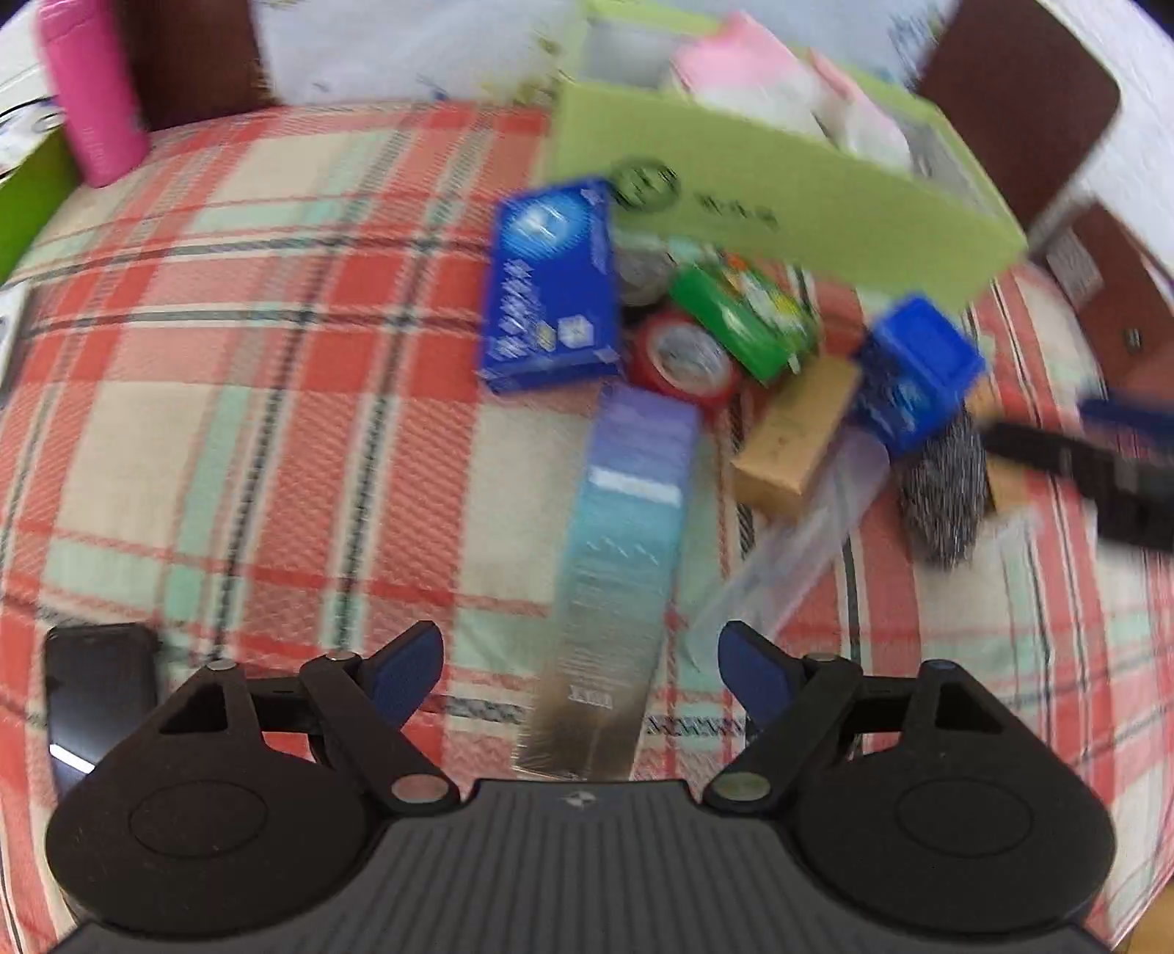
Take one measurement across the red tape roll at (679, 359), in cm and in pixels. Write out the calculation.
Actual size ≈ 4.8 cm
Edges: (634, 340), (740, 379)
Apparent size = √((740 − 634)² + (379 − 340)²) = 113 px
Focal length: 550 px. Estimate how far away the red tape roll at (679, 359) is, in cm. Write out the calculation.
Distance = focal length × actual size ÷ apparent size = 550 × 4.8 ÷ 113 = 23.4 cm
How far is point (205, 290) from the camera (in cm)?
22.2
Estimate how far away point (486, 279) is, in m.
0.244
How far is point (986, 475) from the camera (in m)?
0.220
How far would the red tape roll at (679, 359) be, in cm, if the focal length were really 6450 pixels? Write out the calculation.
Distance = focal length × actual size ÷ apparent size = 6450 × 4.8 ÷ 113 = 274.0 cm
